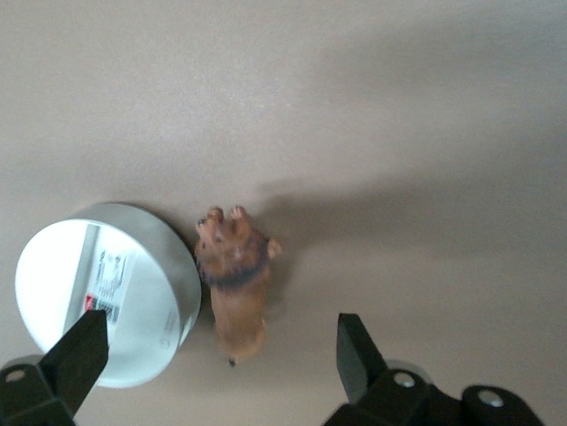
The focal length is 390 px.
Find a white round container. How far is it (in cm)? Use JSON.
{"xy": [113, 258], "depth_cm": 24.1}
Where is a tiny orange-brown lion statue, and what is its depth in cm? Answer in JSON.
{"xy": [234, 253], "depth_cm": 17.9}
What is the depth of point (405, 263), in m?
0.23
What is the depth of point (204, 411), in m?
0.29
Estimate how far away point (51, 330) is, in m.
0.26
